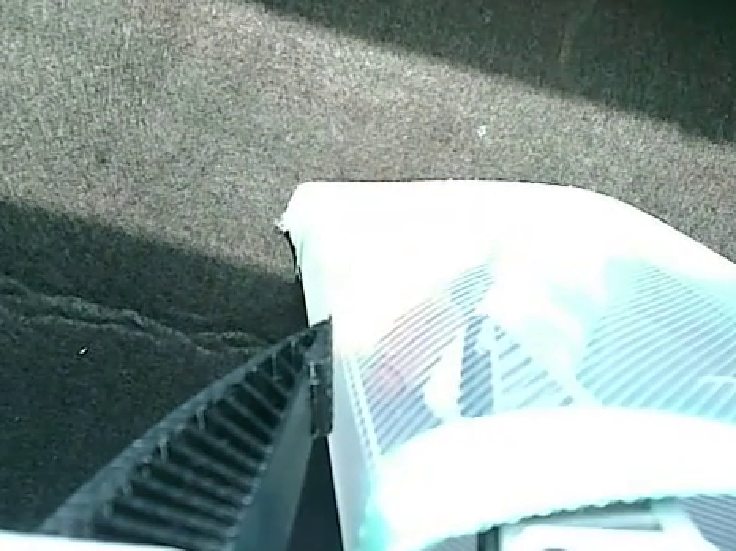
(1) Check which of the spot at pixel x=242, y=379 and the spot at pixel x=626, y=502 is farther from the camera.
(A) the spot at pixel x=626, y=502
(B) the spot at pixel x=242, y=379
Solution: B
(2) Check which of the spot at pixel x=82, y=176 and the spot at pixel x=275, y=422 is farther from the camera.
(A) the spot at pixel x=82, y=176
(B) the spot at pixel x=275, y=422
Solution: A
